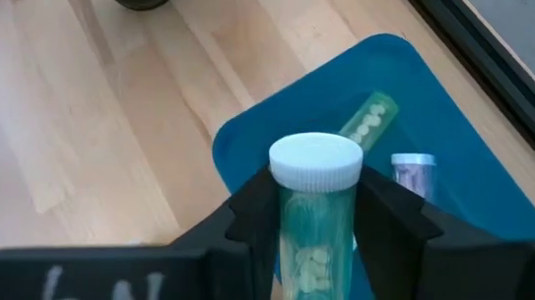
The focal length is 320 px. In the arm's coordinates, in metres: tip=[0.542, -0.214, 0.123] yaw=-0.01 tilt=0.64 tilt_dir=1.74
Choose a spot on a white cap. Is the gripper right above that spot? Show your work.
White cap: pixel (315, 164)
Spot straight below the gripper: (319, 174)
Error right in the image ≈ 0.000 m
Error up in the image ≈ 0.000 m
Image right, in the arm's axes = (cos(yaw), sin(yaw)) = (cos(-0.01), sin(-0.01)) = (1.000, -0.010)
Image up, in the arm's axes = (-sin(yaw), cos(yaw)) = (0.010, 1.000)
Move = error right × image right + error up × image up = 0.000 × (1.000, -0.010) + 0.000 × (0.010, 1.000) = (0.000, 0.000) m
New position = tip + move = (0.542, -0.214) + (0.000, 0.000) = (0.542, -0.214) m
Distance to move = √(0.000² + 0.000²) = 0.000 m
Lined up (within 0.02 m)? 0.000 < 0.02, so yes
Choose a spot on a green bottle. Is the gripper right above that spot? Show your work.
Green bottle: pixel (368, 122)
Spot straight below the gripper: (319, 174)
Error right in the image ≈ 0.031 m
Error up in the image ≈ 0.045 m
Image right, in the arm's axes = (cos(yaw), sin(yaw)) = (cos(-0.01), sin(-0.01)) = (1.000, -0.010)
Image up, in the arm's axes = (-sin(yaw), cos(yaw)) = (0.010, 1.000)
Move = error right × image right + error up × image up = 0.031 × (1.000, -0.010) + 0.045 × (0.010, 1.000) = (0.031, 0.045) m
New position = tip + move = (0.542, -0.214) + (0.031, 0.045) = (0.573, -0.169) m
Distance to move = √(0.031² + 0.045²) = 0.055 m
Lined up (within 0.02 m)? 0.055 ≥ 0.02, so no
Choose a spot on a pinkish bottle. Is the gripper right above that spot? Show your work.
Pinkish bottle: pixel (412, 171)
Spot straight below the gripper: (319, 174)
Error right in the image ≈ 0.054 m
Error up in the image ≈ 0.012 m
Image right, in the arm's axes = (cos(yaw), sin(yaw)) = (cos(-0.01), sin(-0.01)) = (1.000, -0.010)
Image up, in the arm's axes = (-sin(yaw), cos(yaw)) = (0.010, 1.000)
Move = error right × image right + error up × image up = 0.054 × (1.000, -0.010) + 0.012 × (0.010, 1.000) = (0.054, 0.011) m
New position = tip + move = (0.542, -0.214) + (0.054, 0.011) = (0.596, -0.203) m
Distance to move = √(0.054² + 0.011²) = 0.055 m
Lined up (within 0.02 m)? 0.055 ≥ 0.02, so no
